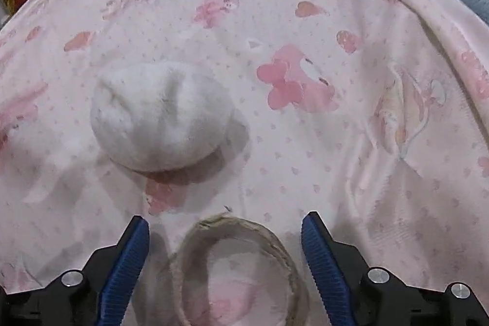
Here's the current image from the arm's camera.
Input: What's the distance from my viewpoint to the white ball? Use cm. Just the number.
Output: 11.2
Input: Could a parallel gripper set to 7 centimeters close around the white ball? Write 1 for yes and 0 for no.
Output: 1
Input: How much does the white ball measure along its longest side? Use cm. Just the number.
Output: 6.7
